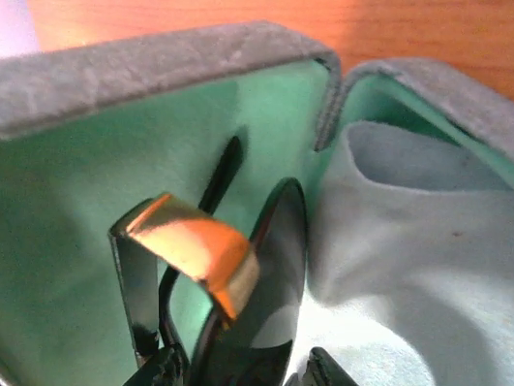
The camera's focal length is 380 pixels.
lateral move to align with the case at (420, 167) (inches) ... 1.4 right
